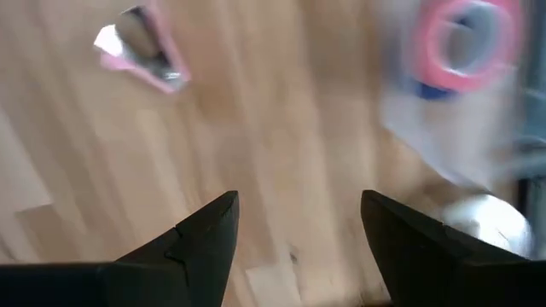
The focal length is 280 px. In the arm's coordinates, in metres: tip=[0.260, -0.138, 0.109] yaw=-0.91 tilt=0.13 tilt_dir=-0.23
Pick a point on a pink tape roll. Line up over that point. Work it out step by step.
Pink tape roll: pixel (465, 43)
Where the gripper would land: (277, 138)
Offset right in the image ≈ 0.108 m
Offset up in the image ≈ 0.067 m
Image right, in the arm's axes = (cos(yaw), sin(yaw)) = (cos(-0.91), sin(-0.91)) = (0.614, -0.790)
Image up, in the arm's axes = (-sin(yaw), cos(yaw)) = (0.790, 0.614)
Move = offset right × image right + offset up × image up = 0.108 × (0.614, -0.790) + 0.067 × (0.790, 0.614) = (0.119, -0.044) m
New position = tip + move = (0.260, -0.138) + (0.119, -0.044) = (0.379, -0.182) m
Length of the move = √(0.119² + (-0.044)²) = 0.127 m
Lined up already (within 0.02 m)? 0.127 ≥ 0.02, so no
